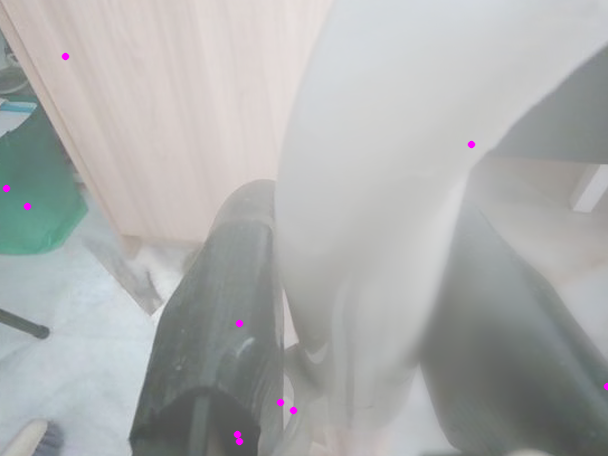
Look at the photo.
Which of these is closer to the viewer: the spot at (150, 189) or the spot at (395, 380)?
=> spot at (395, 380)
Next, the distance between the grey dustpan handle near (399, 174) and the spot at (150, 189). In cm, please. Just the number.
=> 77.3
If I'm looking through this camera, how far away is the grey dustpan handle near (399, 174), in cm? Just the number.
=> 6.8
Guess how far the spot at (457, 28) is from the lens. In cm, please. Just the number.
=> 5.6
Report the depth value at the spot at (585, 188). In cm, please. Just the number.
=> 95.9
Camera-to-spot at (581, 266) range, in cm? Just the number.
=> 91.8
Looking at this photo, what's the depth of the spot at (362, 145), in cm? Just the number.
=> 6.7
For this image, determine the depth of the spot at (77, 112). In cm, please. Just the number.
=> 67.5
